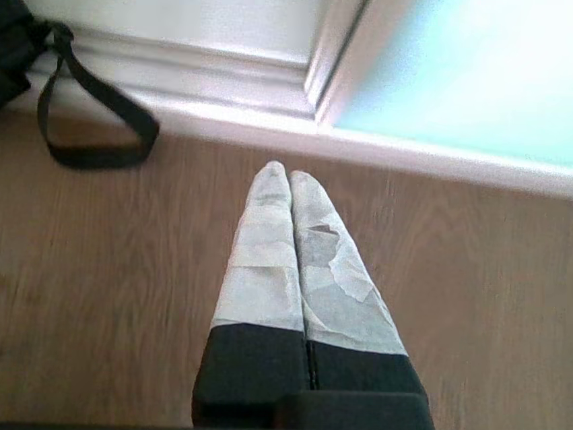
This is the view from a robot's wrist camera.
Input: how far is point x=285, y=50 from point x=97, y=390 in real life
No need to be exact. Write numbers in words.
Output: Fifty centimetres
Input: Say the depth of the wood floor at x=487, y=298. No need to be exact. Write numbers in words. Not visible? Then just say "NOT_FOUND".
Output: Sixty-four centimetres
Input: I want to know how far point x=300, y=118 is from the camera. No need to be exact. Write numbers in words.
Output: Fifty-five centimetres
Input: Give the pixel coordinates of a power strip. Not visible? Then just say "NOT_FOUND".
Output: NOT_FOUND
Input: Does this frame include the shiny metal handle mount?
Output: No
